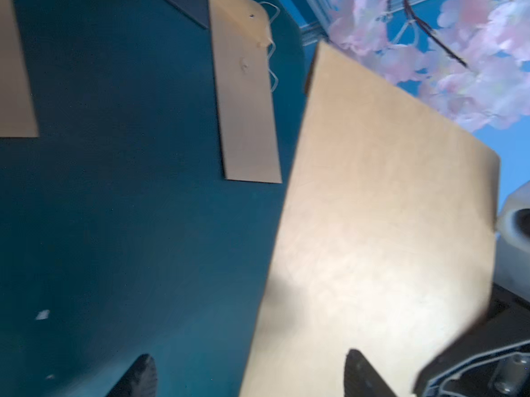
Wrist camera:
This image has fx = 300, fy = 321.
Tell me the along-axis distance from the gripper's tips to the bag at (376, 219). 4.3 centimeters
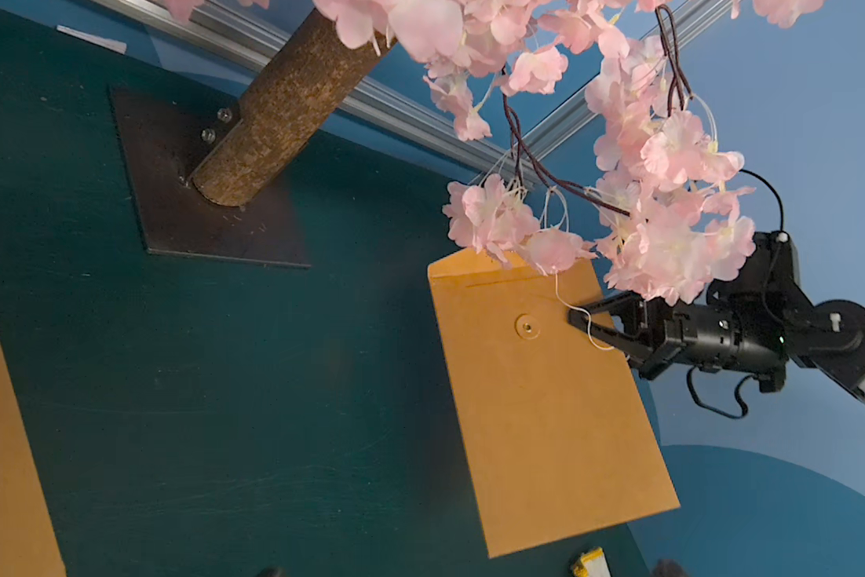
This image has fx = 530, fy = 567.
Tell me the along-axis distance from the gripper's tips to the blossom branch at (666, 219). 21.7 centimeters
